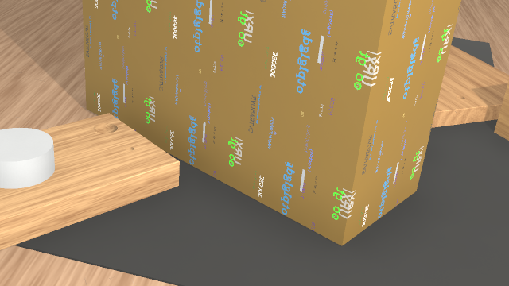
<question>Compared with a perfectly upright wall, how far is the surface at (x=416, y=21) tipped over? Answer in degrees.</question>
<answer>0</answer>
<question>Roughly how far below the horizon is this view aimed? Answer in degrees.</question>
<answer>27</answer>
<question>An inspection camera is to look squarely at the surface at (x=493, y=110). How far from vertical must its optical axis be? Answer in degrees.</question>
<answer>90</answer>
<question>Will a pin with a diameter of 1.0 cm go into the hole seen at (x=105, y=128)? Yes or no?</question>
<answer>Yes.</answer>
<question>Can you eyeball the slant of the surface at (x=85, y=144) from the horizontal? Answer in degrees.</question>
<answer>0</answer>
